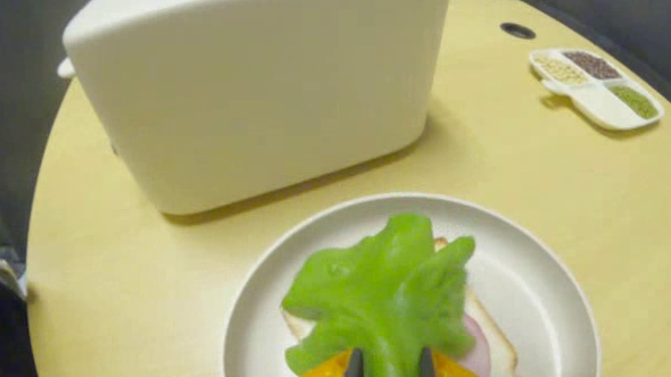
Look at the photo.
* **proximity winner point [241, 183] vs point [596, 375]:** Point [596, 375]
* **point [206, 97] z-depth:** 0.157 meters
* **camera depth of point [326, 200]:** 0.235 meters
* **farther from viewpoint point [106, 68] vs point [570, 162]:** Point [570, 162]
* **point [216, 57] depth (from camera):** 0.142 meters
